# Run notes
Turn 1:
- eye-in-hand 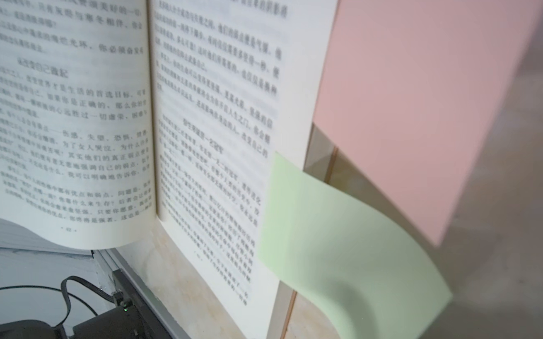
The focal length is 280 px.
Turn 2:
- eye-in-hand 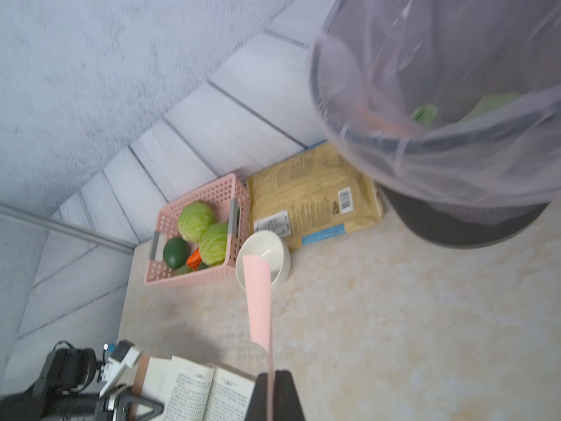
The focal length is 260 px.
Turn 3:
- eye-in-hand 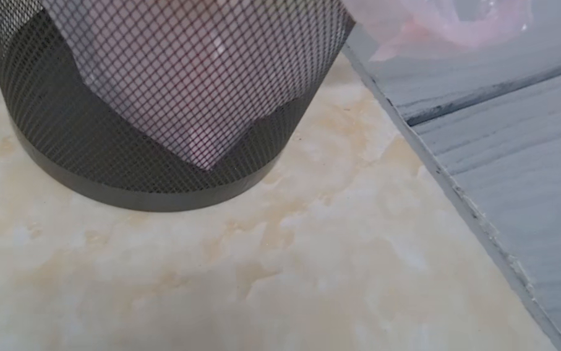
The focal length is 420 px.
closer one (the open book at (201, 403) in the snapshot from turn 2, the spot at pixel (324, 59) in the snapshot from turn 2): spot at pixel (324, 59) in the snapshot from turn 2
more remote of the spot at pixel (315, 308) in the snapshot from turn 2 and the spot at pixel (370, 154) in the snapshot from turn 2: spot at pixel (315, 308) in the snapshot from turn 2
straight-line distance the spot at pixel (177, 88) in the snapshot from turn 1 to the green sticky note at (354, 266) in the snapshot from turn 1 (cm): 11.9
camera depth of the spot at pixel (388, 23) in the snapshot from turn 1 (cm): 6.1
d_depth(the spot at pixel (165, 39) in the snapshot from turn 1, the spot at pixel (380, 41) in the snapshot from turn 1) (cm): 8.5
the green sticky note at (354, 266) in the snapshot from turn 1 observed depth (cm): 8.6
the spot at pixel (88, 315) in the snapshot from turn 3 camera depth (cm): 16.8
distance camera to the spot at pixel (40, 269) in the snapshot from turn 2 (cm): 71.9
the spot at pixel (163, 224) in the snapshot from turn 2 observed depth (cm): 67.2
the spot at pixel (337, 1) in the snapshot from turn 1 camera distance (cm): 7.0
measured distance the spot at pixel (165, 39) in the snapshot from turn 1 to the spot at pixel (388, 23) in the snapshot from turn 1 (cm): 12.0
